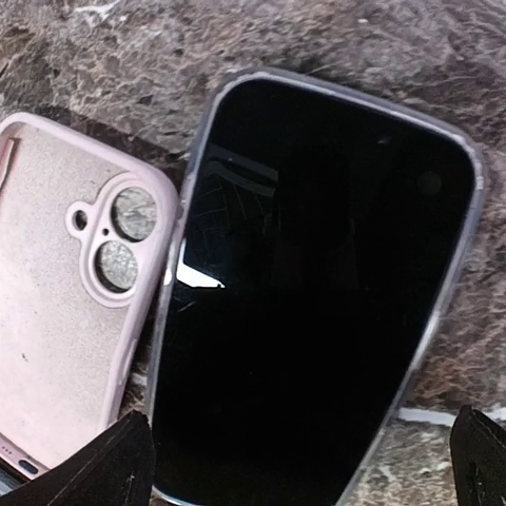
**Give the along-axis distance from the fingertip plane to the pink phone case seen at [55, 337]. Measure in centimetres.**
2.2

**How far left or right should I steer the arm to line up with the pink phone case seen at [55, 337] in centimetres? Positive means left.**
9.0

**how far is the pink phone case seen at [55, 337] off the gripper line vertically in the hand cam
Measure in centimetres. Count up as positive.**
1.3

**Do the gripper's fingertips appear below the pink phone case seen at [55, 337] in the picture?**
yes

